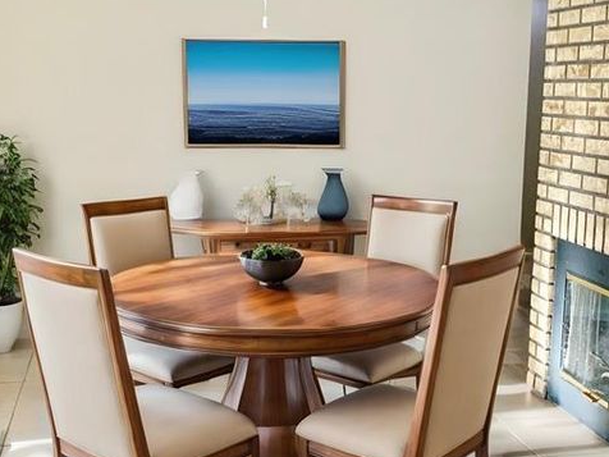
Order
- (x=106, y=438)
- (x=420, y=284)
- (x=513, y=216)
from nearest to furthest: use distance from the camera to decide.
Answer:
(x=106, y=438) < (x=420, y=284) < (x=513, y=216)

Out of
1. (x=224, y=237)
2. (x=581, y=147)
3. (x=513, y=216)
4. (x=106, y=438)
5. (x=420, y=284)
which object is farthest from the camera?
(x=513, y=216)

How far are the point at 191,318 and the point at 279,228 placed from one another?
233 cm

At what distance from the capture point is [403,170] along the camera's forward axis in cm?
559

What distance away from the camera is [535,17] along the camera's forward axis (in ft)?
24.4

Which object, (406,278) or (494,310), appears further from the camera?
(406,278)

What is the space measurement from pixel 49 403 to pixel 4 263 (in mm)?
2325

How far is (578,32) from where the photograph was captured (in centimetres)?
402

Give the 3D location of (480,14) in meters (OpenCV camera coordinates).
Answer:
(1.07, -1.30, 5.54)

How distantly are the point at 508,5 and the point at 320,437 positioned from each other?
3687mm

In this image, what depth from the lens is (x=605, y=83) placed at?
12.5ft

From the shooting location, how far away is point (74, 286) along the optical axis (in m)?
2.34

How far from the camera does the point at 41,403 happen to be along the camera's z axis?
4.14 m

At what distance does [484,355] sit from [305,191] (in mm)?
2897

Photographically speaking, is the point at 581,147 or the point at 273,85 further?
the point at 273,85

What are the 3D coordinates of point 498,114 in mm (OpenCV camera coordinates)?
(1205, -708, 5659)

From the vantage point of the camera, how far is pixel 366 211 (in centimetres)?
551

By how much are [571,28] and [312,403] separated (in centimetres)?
211

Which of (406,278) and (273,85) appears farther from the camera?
(273,85)

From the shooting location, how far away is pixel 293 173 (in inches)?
215

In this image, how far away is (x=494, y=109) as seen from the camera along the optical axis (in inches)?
222

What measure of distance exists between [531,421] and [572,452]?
360mm

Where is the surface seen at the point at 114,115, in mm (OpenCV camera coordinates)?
(-1126, -666, 5254)
